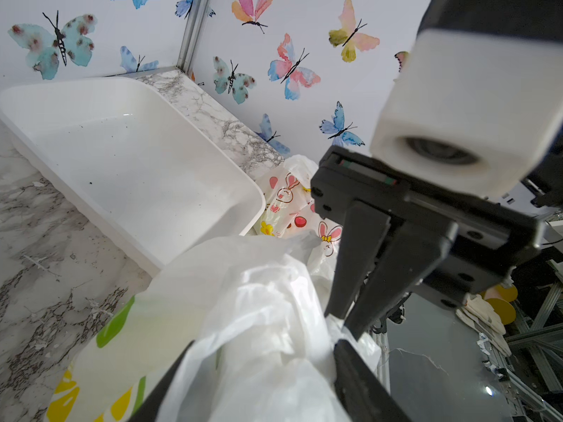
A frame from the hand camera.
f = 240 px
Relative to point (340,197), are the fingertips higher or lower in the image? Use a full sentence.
The fingertips are lower in the image.
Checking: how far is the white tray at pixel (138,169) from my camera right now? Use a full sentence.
Looking through the camera, the white tray is about 427 millimetres away.
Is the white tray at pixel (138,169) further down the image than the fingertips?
No.
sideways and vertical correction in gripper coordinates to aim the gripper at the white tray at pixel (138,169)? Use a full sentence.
The sideways and vertical offset from the gripper's axis to the white tray at pixel (138,169) is 227 millimetres to the left and 36 millimetres down.
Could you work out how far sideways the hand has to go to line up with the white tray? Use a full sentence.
The side-to-side move that centers the gripper on the white tray is 227 millimetres to the left.
